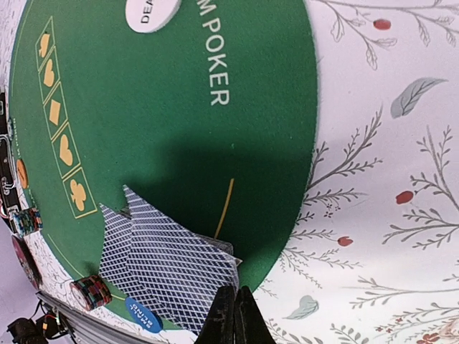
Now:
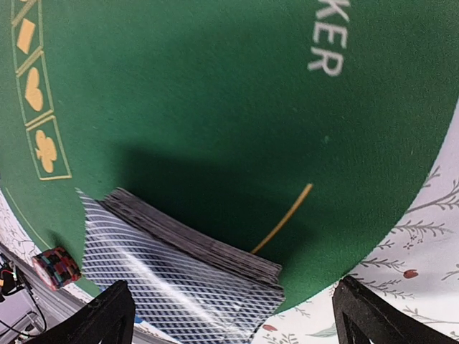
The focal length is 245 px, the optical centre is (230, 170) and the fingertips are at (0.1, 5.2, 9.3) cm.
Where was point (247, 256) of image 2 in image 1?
[211, 240]
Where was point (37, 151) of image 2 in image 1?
[72, 196]
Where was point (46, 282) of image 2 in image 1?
[81, 303]
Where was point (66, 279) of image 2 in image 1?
[98, 300]
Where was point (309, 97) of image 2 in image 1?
[216, 121]
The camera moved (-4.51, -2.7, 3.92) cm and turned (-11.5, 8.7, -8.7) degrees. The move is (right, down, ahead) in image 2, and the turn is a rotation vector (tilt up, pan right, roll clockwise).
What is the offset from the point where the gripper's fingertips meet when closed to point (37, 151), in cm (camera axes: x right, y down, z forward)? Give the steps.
Match in image 1: (72, 196)
Lens distortion: too large to triangulate
Estimated depth ≈ 14.8 cm
Right of the camera ≈ -14.9 cm
Down from the camera ≈ -1.5 cm
From the fingertips = (right, down, depth) - fingertips = (-14.9, -1.5, 14.8) - (0.1, 5.2, 9.3) = (-15.0, -6.7, 5.5) cm
Would the fingertips close on that exact spot? no
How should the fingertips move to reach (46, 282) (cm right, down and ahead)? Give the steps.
Match in image 1: (81, 303)
Lens distortion: large, but it mostly cancels out here
Without the rotation = (81, 303) rotated by (11.5, -8.7, 8.7) degrees = (23, 229)
Shift in y = 229 - 282 = -53 px
Pixels from centre = 229 - 170 = 59 px
Depth = (focal length · move down - pixels from centre · move ahead) / shift = (245 · (-2.7) - 59 · 3.92) / (-53) = (-661.5 - 231.28) / (-53) = -892.78 / (-53) = 16.8 cm
Right of the camera ≈ -17.4 cm
Down from the camera ≈ 10.5 cm
From the fingertips = (right, down, depth) - fingertips = (-17.4, 10.5, 16.8) - (0.1, 5.2, 9.3) = (-17.5, 5.3, 7.5) cm
Would the fingertips close on that exact spot? no
